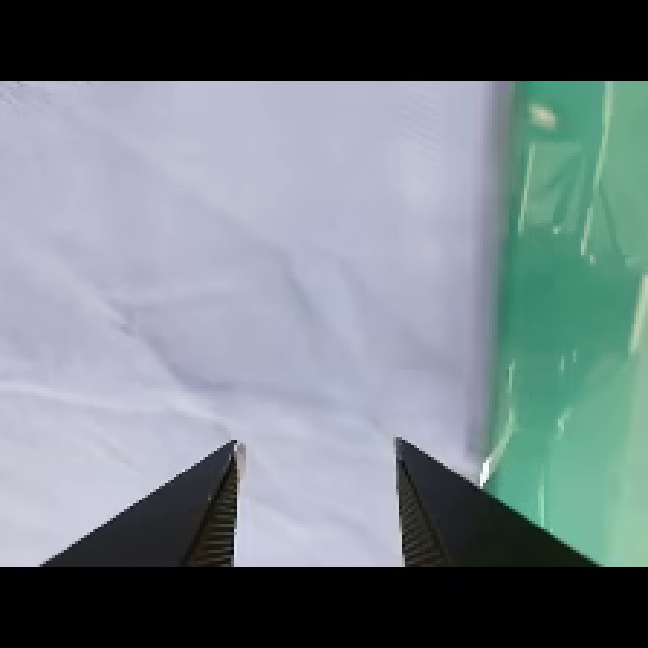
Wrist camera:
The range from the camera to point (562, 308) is 0.23m.
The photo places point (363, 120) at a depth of 0.22m.
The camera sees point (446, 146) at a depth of 0.22m.
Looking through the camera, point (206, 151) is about 0.24m away.
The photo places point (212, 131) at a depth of 0.24m.
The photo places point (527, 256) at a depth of 0.22m.
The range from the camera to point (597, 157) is 0.21m.
